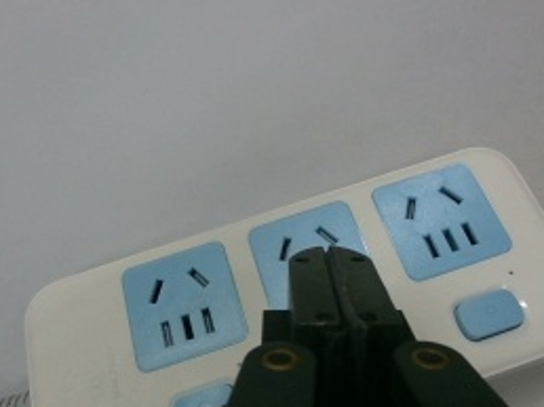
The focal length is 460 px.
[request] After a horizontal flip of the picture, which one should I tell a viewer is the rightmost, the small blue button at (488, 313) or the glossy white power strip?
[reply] The glossy white power strip
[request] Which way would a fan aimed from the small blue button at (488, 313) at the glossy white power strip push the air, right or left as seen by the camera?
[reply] Left
